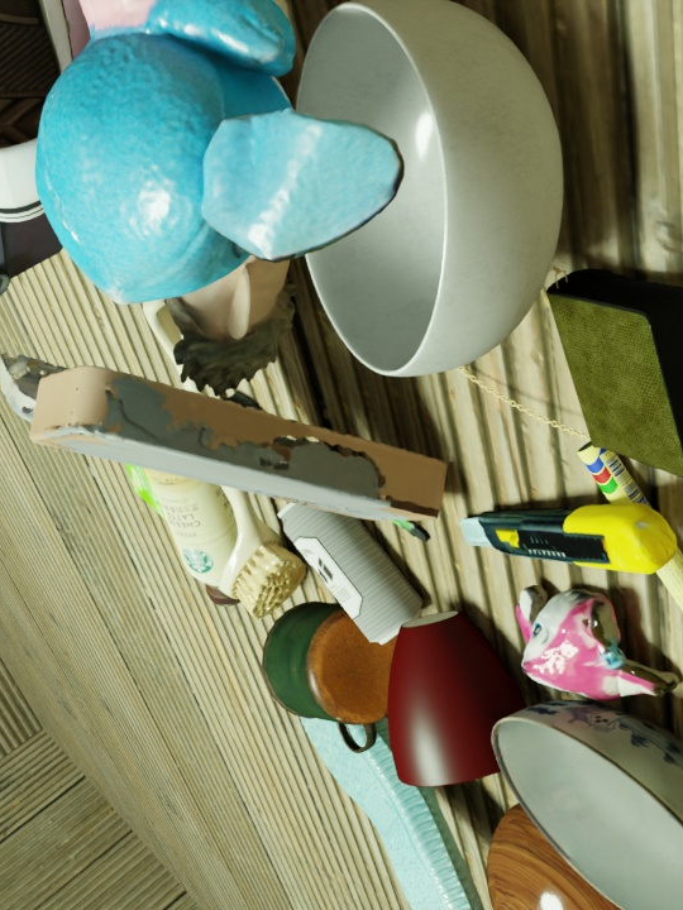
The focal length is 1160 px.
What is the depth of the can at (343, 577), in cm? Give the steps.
Edges: (292, 502), (397, 634)
Actual size parallel to the image plane ≈ 10.9 cm
Size in pixels = √((397 − 292)² + (634 − 502)²) = 169 px
Depth = focal length × actual size ÷ size in pixels = 1160 × 10.9 ÷ 169 = 74.8 cm
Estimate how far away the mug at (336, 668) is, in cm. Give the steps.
Edges: (269, 630), (387, 706)
Actual size parallel to the image plane ≈ 9.8 cm
Size in pixels = √((387 − 269)² + (706 − 630)²) = 140 px
Depth = focal length × actual size ÷ size in pixels = 1160 × 9.8 ÷ 140 = 81.2 cm
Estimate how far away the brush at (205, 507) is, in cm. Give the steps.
Edges: (143, 305), (294, 592)
Actual size parallel to the image plane ≈ 23.2 cm
Size in pixels = √((294 − 143)² + (592 − 305)²) = 324 px
Depth = focal length × actual size ÷ size in pixels = 1160 × 23.2 ÷ 324 = 83.1 cm
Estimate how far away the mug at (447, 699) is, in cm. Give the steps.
Edges: (455, 611), (455, 784)
Actual size parallel to the image plane ≈ 10.7 cm
Size in pixels = 784 − 611 = 173 px
Depth = focal length × actual size ÷ size in pixels = 1160 × 10.7 ÷ 173 = 71.7 cm
